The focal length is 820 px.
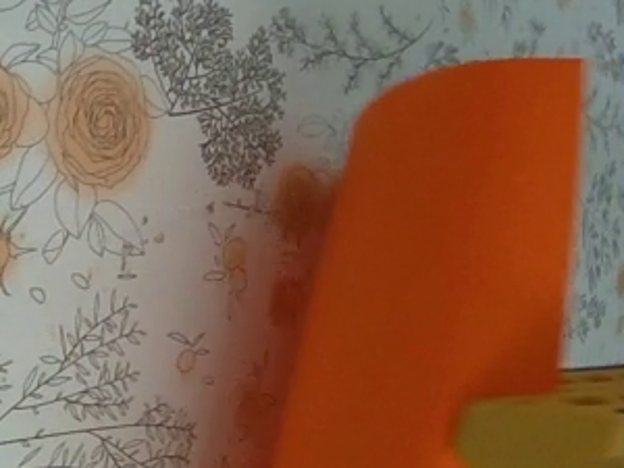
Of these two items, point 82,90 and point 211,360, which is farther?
point 211,360

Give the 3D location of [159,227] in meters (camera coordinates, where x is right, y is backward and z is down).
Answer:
(-0.049, -0.261, -0.002)

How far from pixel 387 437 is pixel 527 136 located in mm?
88

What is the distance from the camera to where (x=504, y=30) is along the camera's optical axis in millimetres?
478

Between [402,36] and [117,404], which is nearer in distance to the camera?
[117,404]

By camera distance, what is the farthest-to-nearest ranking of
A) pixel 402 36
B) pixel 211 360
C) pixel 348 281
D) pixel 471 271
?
pixel 402 36 → pixel 211 360 → pixel 348 281 → pixel 471 271

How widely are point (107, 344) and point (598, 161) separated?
1.571ft

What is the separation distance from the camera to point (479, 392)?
0.736 ft

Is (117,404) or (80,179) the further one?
(117,404)

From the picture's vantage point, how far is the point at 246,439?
31.0 centimetres

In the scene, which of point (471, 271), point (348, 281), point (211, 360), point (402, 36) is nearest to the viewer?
point (471, 271)

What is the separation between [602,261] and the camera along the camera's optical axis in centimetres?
66.3

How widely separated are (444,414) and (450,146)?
0.236ft

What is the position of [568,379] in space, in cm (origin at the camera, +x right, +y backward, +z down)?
(6.8, -23.8, 3.9)

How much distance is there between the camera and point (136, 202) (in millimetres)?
252

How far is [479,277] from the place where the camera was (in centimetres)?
22.7

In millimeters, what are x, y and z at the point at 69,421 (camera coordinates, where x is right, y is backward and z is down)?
(-72, -237, 56)

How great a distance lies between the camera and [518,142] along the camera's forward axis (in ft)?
0.748

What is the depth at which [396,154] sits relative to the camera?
24.5 cm

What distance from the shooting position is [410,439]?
225mm

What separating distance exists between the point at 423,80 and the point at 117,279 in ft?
0.358

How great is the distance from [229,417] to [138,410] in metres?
0.048

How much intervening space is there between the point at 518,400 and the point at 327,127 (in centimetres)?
15.2
